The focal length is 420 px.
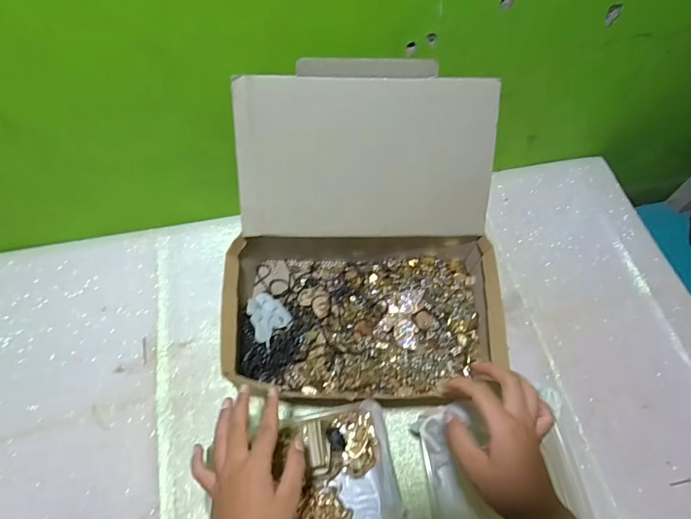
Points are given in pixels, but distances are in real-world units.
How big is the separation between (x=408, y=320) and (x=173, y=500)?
0.358 metres

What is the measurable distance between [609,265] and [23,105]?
0.790 m

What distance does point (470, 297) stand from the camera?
0.589m

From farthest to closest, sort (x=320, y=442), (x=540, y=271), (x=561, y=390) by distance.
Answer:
1. (x=540, y=271)
2. (x=561, y=390)
3. (x=320, y=442)

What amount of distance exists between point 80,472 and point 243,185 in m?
0.397

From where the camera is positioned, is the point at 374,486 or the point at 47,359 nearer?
the point at 374,486

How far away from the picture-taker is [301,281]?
24.83 inches

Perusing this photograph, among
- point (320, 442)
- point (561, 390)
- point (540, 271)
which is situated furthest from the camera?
point (540, 271)

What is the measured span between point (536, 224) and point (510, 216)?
42 mm

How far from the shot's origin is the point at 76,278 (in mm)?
650

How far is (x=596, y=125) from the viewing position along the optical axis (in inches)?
27.37

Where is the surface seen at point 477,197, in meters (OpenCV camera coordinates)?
(0.167, -0.078, 0.529)

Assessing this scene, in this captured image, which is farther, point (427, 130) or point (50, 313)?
point (50, 313)

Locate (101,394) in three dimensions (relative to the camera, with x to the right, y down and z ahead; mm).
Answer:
(-320, 178, 563)

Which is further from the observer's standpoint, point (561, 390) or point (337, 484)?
point (561, 390)

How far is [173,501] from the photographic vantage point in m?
0.504

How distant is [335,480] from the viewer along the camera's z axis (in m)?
0.511

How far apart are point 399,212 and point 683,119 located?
2.123 ft

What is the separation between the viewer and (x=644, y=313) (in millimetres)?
598

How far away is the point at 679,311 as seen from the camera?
59.1 centimetres

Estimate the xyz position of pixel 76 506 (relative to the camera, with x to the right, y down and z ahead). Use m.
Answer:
(-0.313, 0.288, 0.500)

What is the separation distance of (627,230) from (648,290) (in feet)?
0.333

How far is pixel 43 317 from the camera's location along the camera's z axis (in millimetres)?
616
